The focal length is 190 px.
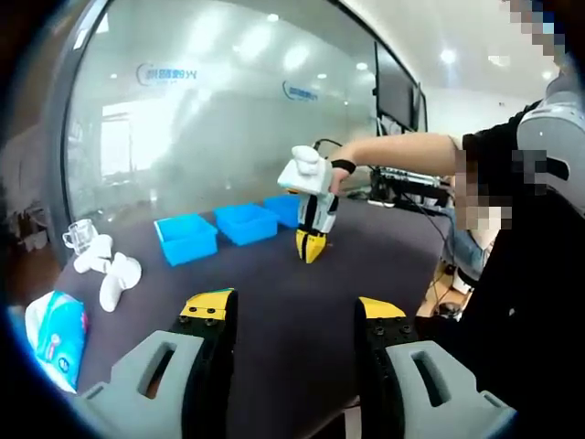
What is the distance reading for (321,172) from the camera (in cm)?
30.0

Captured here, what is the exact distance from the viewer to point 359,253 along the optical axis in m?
0.38

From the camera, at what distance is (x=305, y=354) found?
6.48 inches

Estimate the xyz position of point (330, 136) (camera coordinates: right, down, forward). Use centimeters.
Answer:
(18.8, -44.0, 106.0)

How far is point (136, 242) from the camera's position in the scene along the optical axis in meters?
0.38

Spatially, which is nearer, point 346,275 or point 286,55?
point 346,275

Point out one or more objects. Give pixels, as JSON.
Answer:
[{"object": "blue-and-white packet", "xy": [57, 334]}, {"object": "glass wall", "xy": [219, 101]}]

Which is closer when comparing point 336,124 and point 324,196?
point 324,196

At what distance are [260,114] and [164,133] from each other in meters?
0.40

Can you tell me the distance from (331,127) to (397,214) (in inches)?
26.02

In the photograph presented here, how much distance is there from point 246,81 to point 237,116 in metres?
0.16

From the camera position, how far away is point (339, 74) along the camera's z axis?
3.253ft

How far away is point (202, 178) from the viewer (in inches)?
25.33

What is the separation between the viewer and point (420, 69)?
1.82 m

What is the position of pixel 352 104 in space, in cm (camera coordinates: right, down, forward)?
(37.0, -73.4, 114.1)

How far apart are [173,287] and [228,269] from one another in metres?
0.11

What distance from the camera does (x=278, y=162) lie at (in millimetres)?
861

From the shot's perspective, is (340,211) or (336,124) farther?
(336,124)
